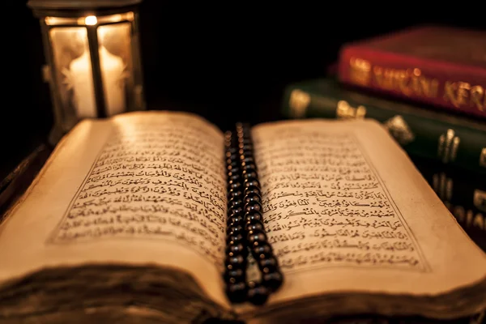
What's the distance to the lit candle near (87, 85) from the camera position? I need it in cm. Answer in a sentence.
The range from the camera to the lit candle near (87, 85) is 81.7 centimetres.

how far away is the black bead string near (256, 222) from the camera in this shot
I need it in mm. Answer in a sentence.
Relative to the camera, the black bead string near (256, 222) sits at a depth of 623 millimetres.

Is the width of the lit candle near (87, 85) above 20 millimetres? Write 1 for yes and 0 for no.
1

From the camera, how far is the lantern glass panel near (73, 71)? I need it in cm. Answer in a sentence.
In camera coordinates, the lantern glass panel near (73, 71) has a depth of 81.5 centimetres.

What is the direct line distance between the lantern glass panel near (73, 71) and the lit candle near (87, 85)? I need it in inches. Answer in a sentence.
From the lantern glass panel near (73, 71) to the lit candle near (87, 85) it is 0.8 inches.

